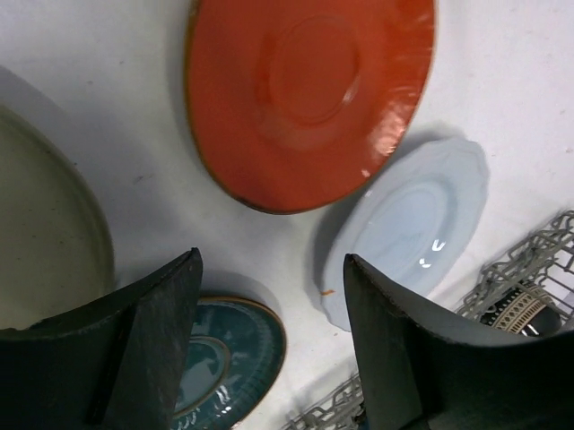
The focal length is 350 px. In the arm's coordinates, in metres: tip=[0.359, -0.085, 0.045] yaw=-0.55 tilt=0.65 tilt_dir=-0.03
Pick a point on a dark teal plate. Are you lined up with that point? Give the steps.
Dark teal plate: at (238, 342)
Going straight down, the gripper lands at: (237, 222)
Gap right in the picture ≈ -0.008 m
Gap up in the picture ≈ -0.081 m
Picture right, in the arm's axes = (cos(yaw), sin(yaw)) = (cos(-0.55), sin(-0.55)) = (0.853, -0.523)
Picture up, in the arm's axes = (-sin(yaw), cos(yaw)) = (0.523, 0.853)
Move = gap right · picture right + gap up · picture up = -0.008 · (0.853, -0.523) + (-0.081) · (0.523, 0.853) = (-0.049, -0.065) m
New position = tip + move = (0.359, -0.085) + (-0.049, -0.065) = (0.310, -0.150) m
Length of the move = √((-0.049)² + (-0.065)²) = 0.081 m
Lined up (within 0.02 m)? 0.081 ≥ 0.02, so no
